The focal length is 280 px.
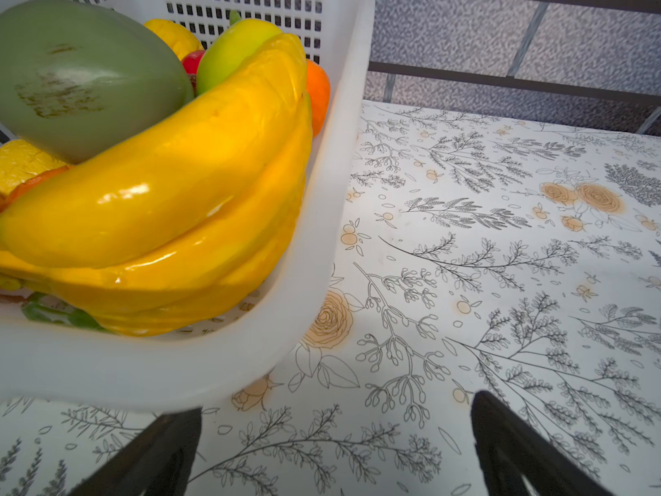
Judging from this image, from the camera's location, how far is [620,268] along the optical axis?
0.218 metres

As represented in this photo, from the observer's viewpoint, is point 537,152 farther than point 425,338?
Yes

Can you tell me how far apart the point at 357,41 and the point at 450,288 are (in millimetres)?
167

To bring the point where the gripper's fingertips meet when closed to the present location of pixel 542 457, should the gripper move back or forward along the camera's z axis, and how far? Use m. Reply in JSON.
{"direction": "back", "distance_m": 0.029}

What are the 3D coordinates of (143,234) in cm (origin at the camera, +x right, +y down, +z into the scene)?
(-6.3, -0.4, 9.4)

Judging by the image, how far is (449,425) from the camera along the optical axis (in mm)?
148

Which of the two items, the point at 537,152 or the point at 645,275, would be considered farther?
the point at 537,152

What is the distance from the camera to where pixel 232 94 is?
10.8 centimetres

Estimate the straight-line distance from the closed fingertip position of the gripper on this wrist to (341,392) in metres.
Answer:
0.064

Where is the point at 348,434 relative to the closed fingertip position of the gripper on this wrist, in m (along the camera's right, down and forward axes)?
(0.009, 0.040, 0.048)

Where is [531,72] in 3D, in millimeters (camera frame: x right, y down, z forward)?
(251, -204, 343)

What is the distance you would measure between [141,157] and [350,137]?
0.077m

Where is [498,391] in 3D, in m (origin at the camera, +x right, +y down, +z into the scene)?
(0.096, 0.077, 0.160)

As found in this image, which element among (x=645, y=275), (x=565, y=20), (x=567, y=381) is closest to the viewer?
(x=567, y=381)

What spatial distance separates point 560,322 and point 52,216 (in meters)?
0.267

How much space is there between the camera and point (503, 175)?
27.9 centimetres

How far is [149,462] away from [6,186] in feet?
0.587

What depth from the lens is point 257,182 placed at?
0.122m

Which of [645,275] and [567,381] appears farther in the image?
[645,275]

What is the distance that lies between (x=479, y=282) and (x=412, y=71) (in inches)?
10.93

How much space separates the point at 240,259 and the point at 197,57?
189 mm

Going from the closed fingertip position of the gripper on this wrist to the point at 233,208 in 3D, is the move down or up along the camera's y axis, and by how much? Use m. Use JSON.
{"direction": "up", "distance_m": 0.065}

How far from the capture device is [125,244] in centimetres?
9.3

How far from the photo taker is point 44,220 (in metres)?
0.084

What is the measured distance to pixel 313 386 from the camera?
0.511 feet

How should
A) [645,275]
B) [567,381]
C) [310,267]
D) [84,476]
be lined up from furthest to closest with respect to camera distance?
[645,275] > [567,381] > [84,476] > [310,267]

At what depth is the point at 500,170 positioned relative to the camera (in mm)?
284
